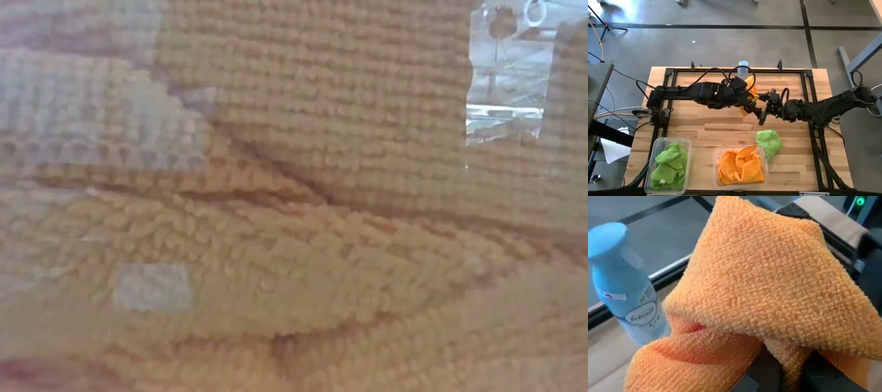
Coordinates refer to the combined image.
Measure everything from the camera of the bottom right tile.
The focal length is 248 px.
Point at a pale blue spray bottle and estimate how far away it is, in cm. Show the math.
Position in the image: (621, 288)
Edge pixels: (598, 295), (645, 273)
Span in pixels = sqrt((645 - 598)^2 + (295 - 273)^2) = 52 px
True span ≈ 5.5 cm
Depth = focal length * true span / span in pixels = 248 * 5.5 / 52 = 26.2 cm
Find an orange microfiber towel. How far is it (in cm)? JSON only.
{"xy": [777, 288], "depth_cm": 8.7}
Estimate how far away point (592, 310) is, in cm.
43.6
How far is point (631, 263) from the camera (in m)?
0.262
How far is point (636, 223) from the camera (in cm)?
177.9
